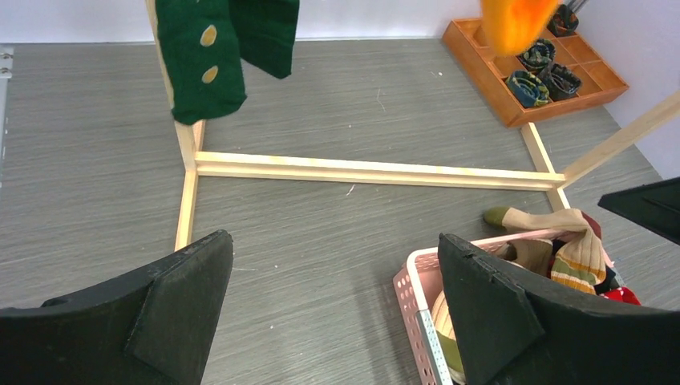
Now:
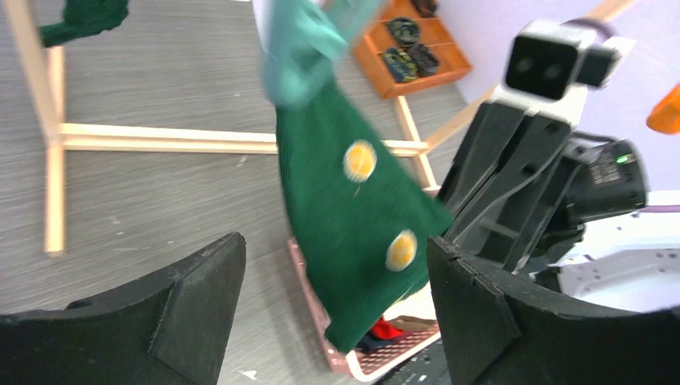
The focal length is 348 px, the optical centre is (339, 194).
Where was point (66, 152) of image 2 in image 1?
[199, 177]
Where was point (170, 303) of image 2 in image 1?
on the gripper
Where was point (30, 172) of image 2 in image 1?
[171, 194]
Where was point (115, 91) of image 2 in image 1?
[243, 124]
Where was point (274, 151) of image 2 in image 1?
[384, 180]
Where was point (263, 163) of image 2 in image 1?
[371, 193]
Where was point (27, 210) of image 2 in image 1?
[164, 226]
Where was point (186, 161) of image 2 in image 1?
[297, 188]
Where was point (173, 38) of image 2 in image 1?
[296, 76]
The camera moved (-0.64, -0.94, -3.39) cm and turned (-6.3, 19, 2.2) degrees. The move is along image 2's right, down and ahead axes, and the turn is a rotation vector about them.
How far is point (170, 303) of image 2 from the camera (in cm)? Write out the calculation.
Same point in image 1: it moves with the camera, so can't triangulate
Estimated depth: about 8.3 cm
